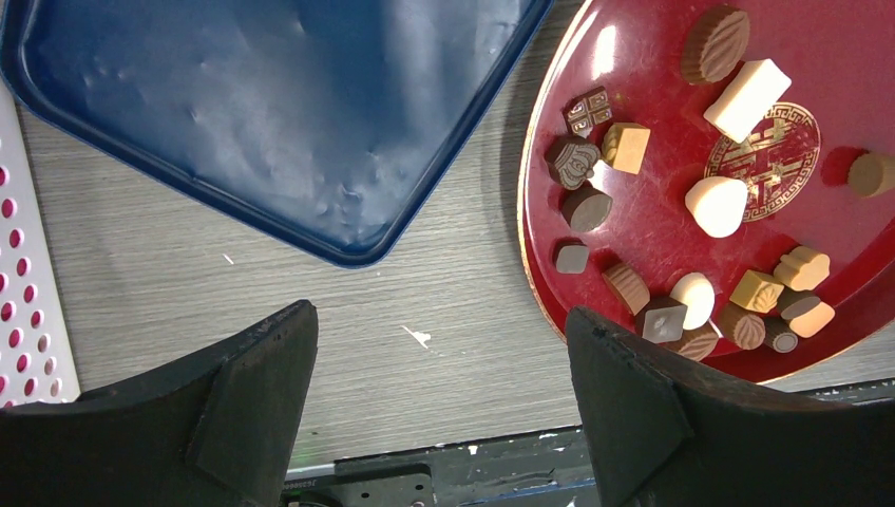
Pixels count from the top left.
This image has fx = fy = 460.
how far is the hand from the blue lid at the finger tips
Answer in cm.
Answer: 13.4 cm
how far in front of the tool tip is the illegible gold emblem at (772, 161), along the approach
Answer in cm.
Answer: 12.8 cm
fingertips to the red plate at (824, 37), forward component along the gripper's pointing direction only (cm)?
Answer: 15.5 cm
Is the red plate to the gripper's left or to its right?
Answer: right
What side-to-side motion aligns the claw with the illegible gold emblem at (772, 161) (cm)?
Answer: 19.1 cm to the right
